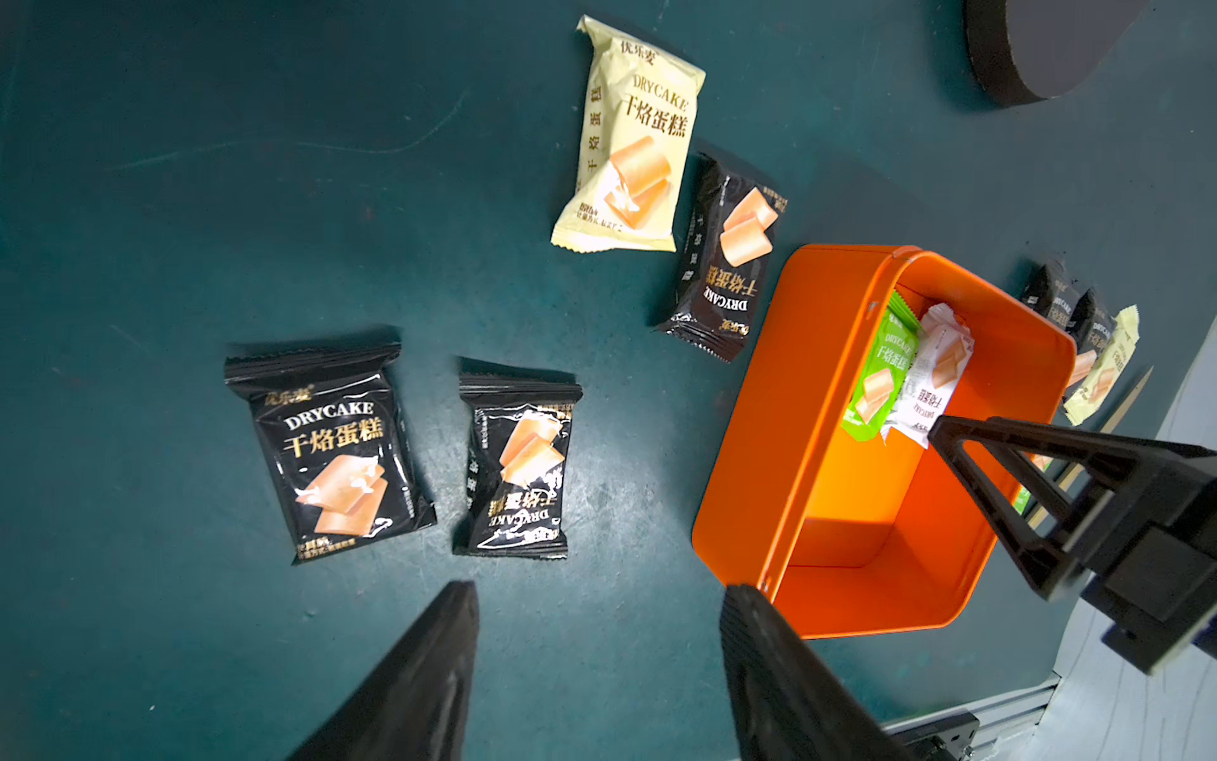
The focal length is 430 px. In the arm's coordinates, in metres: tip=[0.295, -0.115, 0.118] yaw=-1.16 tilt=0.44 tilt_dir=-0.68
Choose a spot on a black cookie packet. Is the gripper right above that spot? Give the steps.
Black cookie packet: at (737, 207)
Where the gripper would land: (518, 443)
Offset right in the picture ≈ 0.102 m
Offset up in the picture ≈ 0.089 m
Picture right, in the arm's axes = (cos(yaw), sin(yaw)) = (cos(-1.16), sin(-1.16)) = (0.399, -0.917)
Picture up, in the arm's axes = (-sin(yaw), cos(yaw)) = (0.917, 0.399)
Move = offset right × picture right + offset up × picture up = 0.102 × (0.399, -0.917) + 0.089 × (0.917, 0.399) = (0.122, -0.058) m
New position = tip + move = (0.295, -0.115) + (0.122, -0.058) = (0.417, -0.173) m
Distance to move = √(0.122² + (-0.058)²) = 0.135 m
Lined up (within 0.02 m)? 0.135 ≥ 0.02, so no
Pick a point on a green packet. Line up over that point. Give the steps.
Green packet: at (894, 347)
Where the gripper would land: (518, 443)
Offset right in the picture ≈ 0.221 m
Offset up in the picture ≈ 0.018 m
Picture right, in the arm's axes = (cos(yaw), sin(yaw)) = (cos(-1.16), sin(-1.16)) = (0.399, -0.917)
Picture up, in the arm's axes = (-sin(yaw), cos(yaw)) = (0.917, 0.399)
Move = offset right × picture right + offset up × picture up = 0.221 × (0.399, -0.917) + 0.018 × (0.917, 0.399) = (0.105, -0.195) m
New position = tip + move = (0.295, -0.115) + (0.105, -0.195) = (0.400, -0.310) m
Distance to move = √(0.105² + (-0.195)²) = 0.221 m
Lined up already (within 0.02 m)? 0.221 ≥ 0.02, so no
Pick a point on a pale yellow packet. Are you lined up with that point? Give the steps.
Pale yellow packet: at (639, 109)
Where the gripper would land: (518, 443)
Offset right in the picture ≈ 0.052 m
Offset up in the picture ≈ 0.119 m
Picture right, in the arm's axes = (cos(yaw), sin(yaw)) = (cos(-1.16), sin(-1.16)) = (0.399, -0.917)
Picture up, in the arm's axes = (-sin(yaw), cos(yaw)) = (0.917, 0.399)
Move = offset right × picture right + offset up × picture up = 0.052 × (0.399, -0.917) + 0.119 × (0.917, 0.399) = (0.130, 0.000) m
New position = tip + move = (0.295, -0.115) + (0.130, 0.000) = (0.425, -0.115) m
Distance to move = √(0.130² + 0.000²) = 0.130 m
Lined up (within 0.02 m)? 0.130 ≥ 0.02, so no
